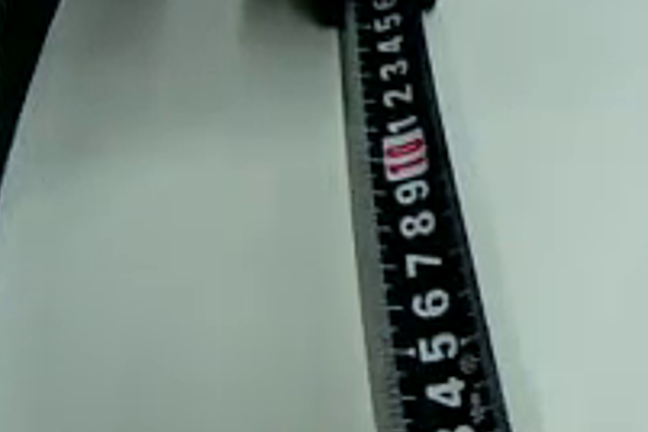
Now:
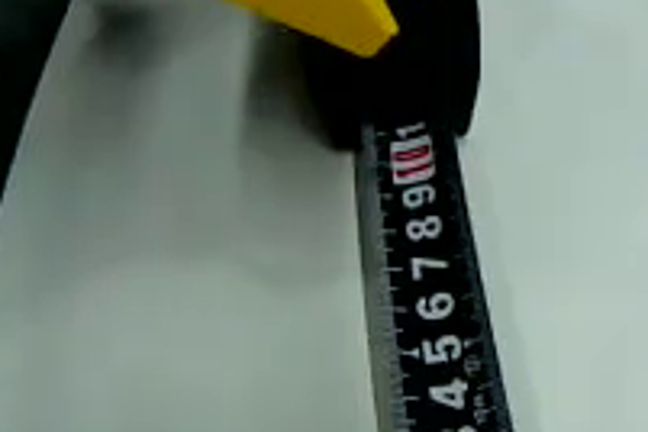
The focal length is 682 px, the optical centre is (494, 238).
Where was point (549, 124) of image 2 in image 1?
[517, 7]
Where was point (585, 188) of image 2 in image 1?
[549, 55]
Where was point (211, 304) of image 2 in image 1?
[217, 164]
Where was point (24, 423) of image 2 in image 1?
[42, 284]
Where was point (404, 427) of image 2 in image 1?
[386, 240]
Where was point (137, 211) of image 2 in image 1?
[151, 98]
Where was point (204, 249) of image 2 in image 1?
[212, 122]
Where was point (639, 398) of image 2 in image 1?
[600, 220]
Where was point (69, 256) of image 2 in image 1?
[88, 141]
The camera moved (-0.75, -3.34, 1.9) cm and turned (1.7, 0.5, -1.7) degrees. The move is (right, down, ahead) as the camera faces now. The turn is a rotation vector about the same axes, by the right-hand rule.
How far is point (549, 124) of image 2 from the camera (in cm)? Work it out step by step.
In image 1: (517, 7)
Lens distortion: too large to triangulate
Estimated depth ≈ 18.4 cm
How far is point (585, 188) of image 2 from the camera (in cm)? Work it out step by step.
In image 1: (549, 55)
Lens distortion: small
Corrected for the turn = (549, 55) rotated by (-1.7, -0.5, 1.7) degrees = (548, 78)
Parallax in y = 78 − 188 = -110 px
Pixels from centre = 78 − 238 = -160 px
Depth = (focal length × move down − pixels from centre × move ahead) ÷ parallax = (682 × (-3.34) − (-160) × 1.9) ÷ (-110) = (-2277.88 − (-304)) ÷ (-110) = -1973.88 ÷ (-110) = 17.9 cm
